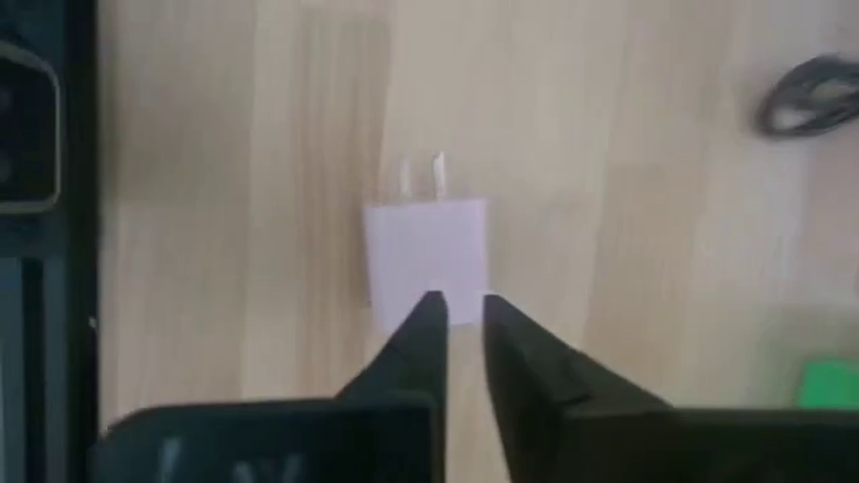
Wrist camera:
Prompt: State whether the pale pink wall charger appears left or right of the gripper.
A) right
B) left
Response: B

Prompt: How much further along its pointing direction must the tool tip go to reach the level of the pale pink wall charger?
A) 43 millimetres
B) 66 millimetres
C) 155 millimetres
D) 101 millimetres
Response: B

